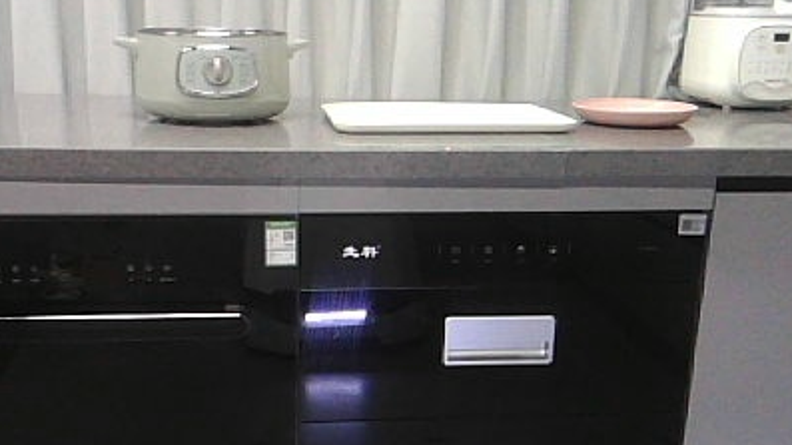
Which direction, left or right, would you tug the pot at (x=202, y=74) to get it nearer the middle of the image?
right
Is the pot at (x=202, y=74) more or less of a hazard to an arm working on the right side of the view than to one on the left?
less
